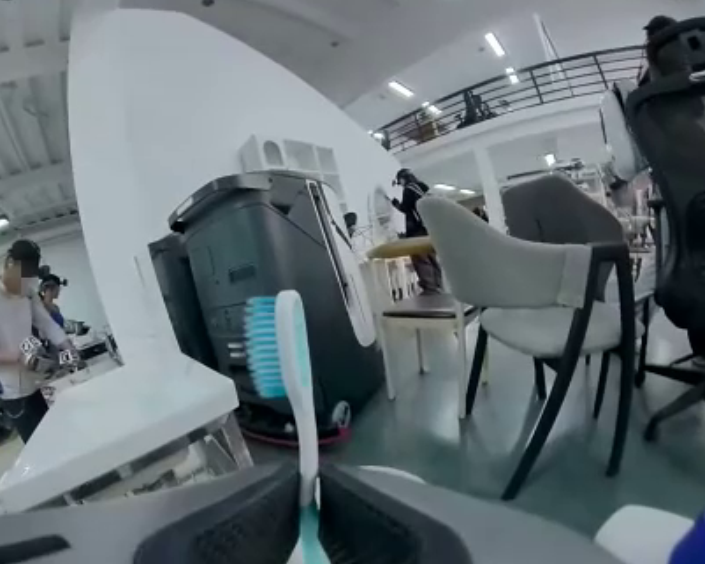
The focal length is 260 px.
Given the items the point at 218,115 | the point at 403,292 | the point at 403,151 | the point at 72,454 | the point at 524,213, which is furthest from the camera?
the point at 403,151

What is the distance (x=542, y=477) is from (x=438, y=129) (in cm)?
681.2

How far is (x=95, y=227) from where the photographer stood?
837 mm

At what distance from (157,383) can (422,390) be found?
3.626ft

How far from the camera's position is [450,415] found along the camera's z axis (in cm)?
96.1

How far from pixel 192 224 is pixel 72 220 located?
3.59 meters

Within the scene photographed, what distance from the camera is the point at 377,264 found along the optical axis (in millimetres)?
1114

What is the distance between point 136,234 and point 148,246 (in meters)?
0.08

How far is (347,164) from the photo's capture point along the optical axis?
331.0cm

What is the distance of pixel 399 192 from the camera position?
397.7 cm

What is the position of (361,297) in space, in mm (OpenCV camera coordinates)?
(41, 70, 1220)

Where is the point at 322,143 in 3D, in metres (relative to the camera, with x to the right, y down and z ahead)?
(-0.314, -1.661, 3.082)

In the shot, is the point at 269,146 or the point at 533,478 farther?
the point at 269,146

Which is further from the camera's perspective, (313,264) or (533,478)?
(313,264)

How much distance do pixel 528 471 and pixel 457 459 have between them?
0.850 ft

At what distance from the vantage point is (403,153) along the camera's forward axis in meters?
6.09

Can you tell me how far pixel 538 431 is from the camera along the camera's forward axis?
0.50m

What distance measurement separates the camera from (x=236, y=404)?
43.4 centimetres

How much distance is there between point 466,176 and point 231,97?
4.85 m

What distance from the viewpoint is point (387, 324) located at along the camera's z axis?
1101 millimetres

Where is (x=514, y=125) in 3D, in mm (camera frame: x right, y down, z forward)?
(3035, -2993, 4509)

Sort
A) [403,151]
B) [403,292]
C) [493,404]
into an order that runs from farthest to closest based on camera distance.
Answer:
[403,151]
[403,292]
[493,404]

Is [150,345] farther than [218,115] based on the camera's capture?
No
